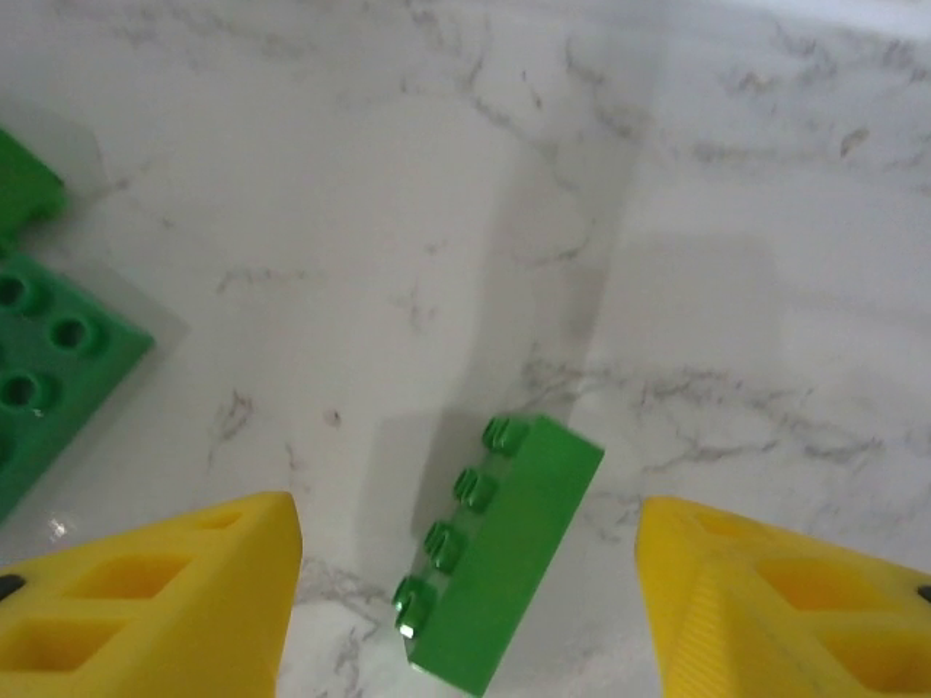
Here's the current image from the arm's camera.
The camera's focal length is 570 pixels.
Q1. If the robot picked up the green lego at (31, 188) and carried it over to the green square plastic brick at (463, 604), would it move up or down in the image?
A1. Down

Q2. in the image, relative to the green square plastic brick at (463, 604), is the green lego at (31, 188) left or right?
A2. Left

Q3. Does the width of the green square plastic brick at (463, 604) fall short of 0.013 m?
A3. No

